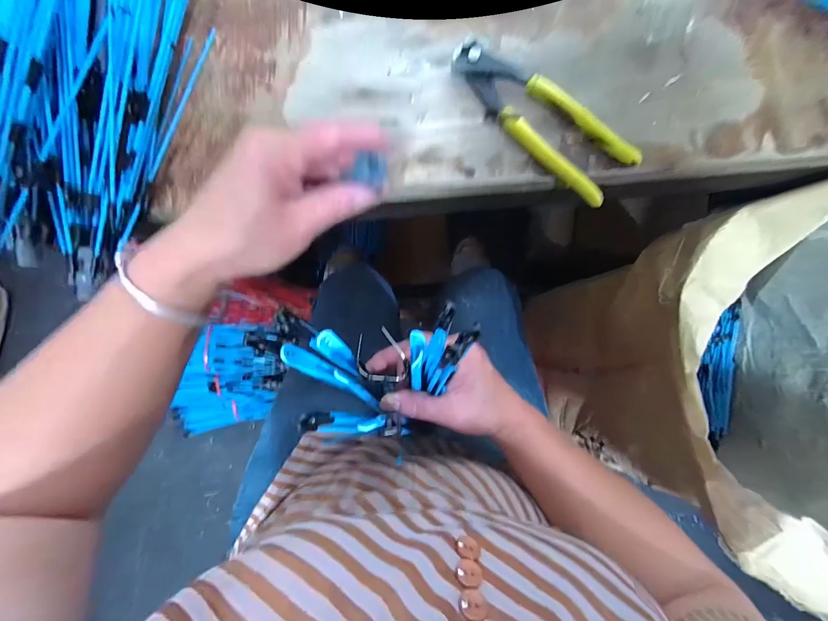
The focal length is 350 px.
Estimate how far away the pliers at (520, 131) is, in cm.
28.2
